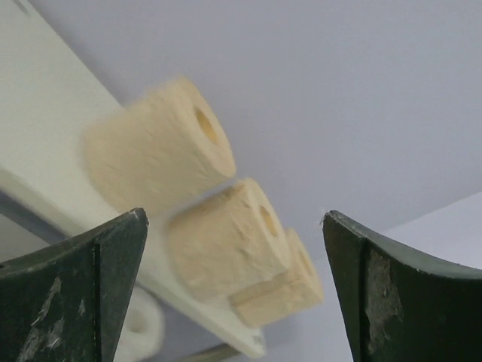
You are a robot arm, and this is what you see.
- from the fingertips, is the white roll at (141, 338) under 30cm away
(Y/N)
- N.
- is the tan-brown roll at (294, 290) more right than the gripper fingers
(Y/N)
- Y.
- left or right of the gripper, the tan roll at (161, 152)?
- Left.
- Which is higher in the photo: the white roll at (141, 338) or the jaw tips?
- The jaw tips.
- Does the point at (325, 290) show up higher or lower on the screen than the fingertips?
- Lower.
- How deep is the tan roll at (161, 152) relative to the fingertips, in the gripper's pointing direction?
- Around 9.0cm.
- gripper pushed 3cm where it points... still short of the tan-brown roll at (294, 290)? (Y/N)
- Y.
